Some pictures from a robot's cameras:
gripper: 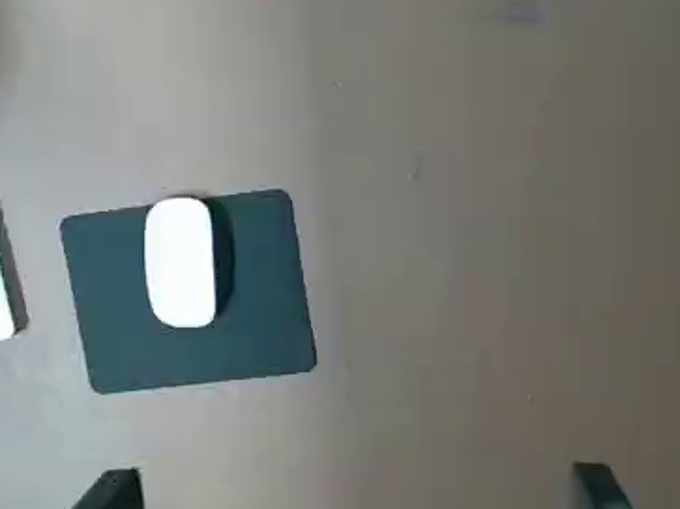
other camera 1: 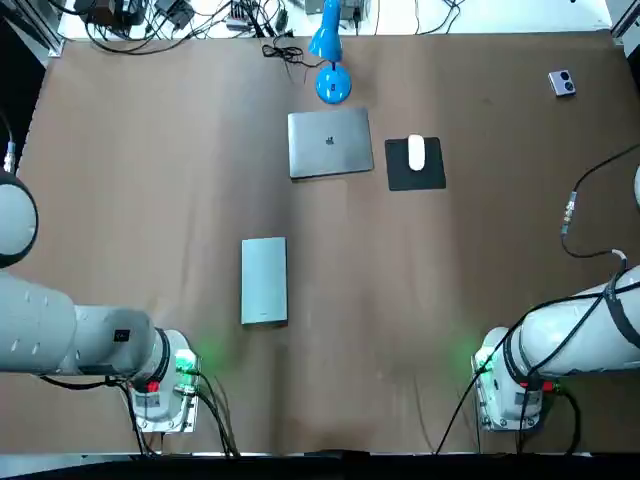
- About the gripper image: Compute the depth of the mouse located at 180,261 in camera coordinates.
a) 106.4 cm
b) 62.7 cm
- b
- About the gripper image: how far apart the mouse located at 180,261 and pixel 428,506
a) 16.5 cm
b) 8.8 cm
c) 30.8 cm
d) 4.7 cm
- c
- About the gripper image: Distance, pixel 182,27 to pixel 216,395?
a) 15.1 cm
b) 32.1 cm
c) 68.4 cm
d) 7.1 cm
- b
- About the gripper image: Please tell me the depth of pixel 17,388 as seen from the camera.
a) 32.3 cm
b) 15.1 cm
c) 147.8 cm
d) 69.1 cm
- d
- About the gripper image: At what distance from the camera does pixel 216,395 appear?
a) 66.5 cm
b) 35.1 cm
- a
